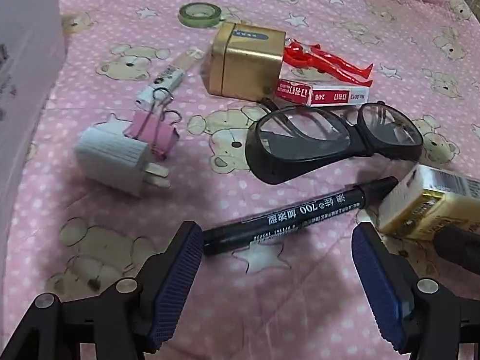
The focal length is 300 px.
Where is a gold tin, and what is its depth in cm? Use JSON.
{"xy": [242, 66], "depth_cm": 20.9}
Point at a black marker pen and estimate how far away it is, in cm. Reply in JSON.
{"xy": [234, 235], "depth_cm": 14.9}
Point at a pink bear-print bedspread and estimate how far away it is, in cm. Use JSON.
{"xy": [277, 351], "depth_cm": 12.0}
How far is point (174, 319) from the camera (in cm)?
7.8
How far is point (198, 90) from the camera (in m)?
0.229
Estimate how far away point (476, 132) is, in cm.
28.2
